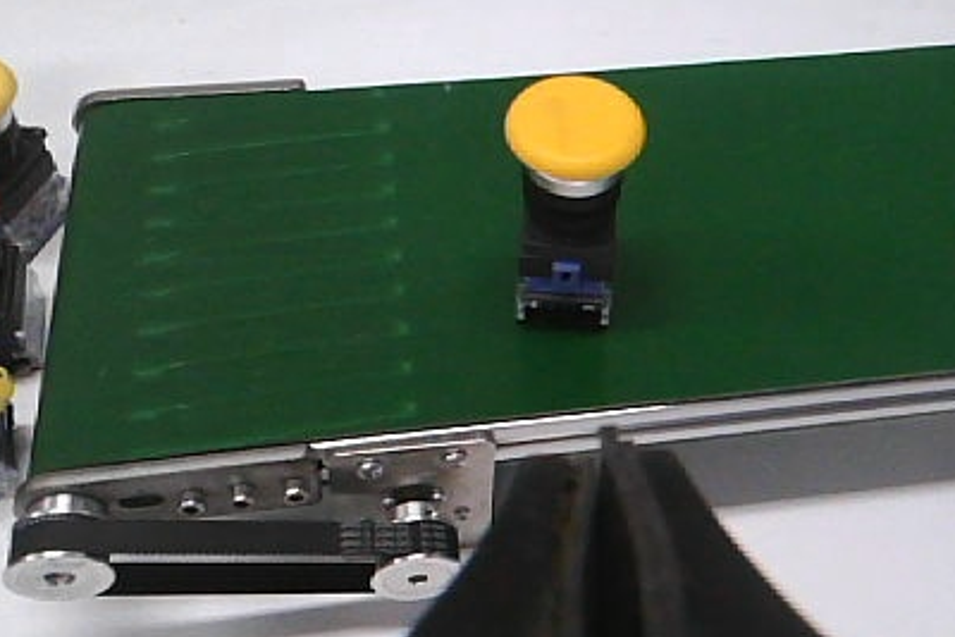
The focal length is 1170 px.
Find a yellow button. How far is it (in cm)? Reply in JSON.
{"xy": [576, 130], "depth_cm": 32.4}
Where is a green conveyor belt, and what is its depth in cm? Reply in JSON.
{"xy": [290, 268], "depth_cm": 37.9}
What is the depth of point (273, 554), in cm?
33.4
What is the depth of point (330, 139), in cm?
41.6
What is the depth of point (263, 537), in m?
0.334
